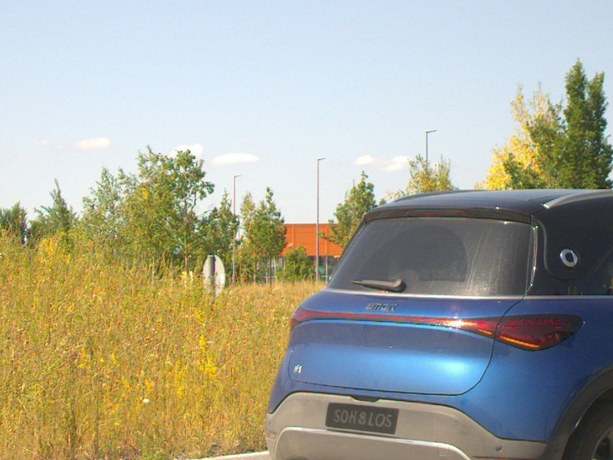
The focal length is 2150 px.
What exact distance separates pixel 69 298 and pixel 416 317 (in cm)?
886

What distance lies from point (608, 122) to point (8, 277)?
40.5 metres

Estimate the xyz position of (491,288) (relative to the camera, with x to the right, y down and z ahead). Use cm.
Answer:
(78, 25, 913)

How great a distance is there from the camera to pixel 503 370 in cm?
895

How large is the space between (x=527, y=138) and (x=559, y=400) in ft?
223

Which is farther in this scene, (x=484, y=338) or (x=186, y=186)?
(x=186, y=186)

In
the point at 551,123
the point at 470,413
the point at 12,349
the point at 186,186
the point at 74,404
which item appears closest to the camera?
the point at 470,413

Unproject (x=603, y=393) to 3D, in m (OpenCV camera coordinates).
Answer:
(1.26, 0.69, 9.16)

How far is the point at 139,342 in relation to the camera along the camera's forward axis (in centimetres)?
1637

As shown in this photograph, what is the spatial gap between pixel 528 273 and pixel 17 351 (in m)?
7.02

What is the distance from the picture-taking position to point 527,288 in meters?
9.18

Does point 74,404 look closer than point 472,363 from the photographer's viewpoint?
No

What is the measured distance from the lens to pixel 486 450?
348 inches

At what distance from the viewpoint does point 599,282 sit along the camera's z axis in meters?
9.42

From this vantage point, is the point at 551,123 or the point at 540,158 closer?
the point at 551,123

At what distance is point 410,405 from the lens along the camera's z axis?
9.02 metres

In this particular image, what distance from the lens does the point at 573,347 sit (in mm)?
9137

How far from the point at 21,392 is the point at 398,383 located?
217 inches

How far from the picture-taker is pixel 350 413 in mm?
9189

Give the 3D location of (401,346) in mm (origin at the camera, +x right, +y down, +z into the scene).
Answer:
(402, 489, 9105)

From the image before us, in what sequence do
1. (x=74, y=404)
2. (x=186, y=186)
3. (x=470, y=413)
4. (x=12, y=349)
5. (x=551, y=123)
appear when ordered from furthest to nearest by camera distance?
1. (x=186, y=186)
2. (x=551, y=123)
3. (x=12, y=349)
4. (x=74, y=404)
5. (x=470, y=413)

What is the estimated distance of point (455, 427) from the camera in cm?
891

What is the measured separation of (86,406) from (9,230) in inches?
302
